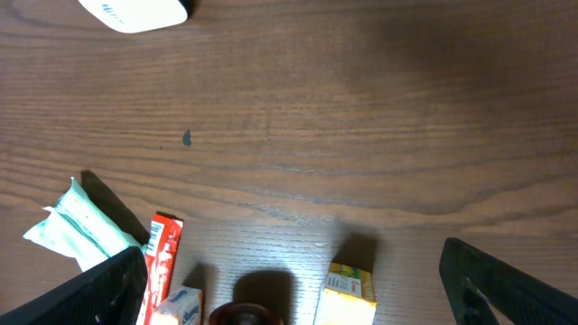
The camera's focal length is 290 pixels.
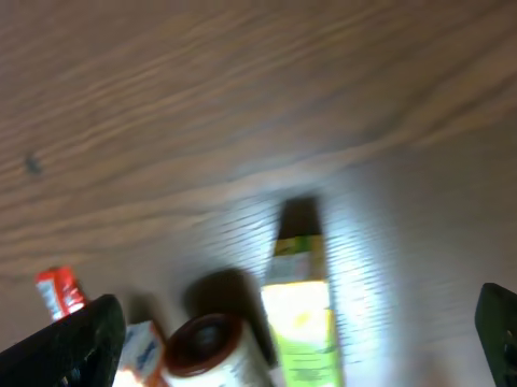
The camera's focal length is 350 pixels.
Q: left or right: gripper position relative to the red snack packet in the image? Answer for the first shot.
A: Right.
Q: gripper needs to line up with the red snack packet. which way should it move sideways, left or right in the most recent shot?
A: Left.
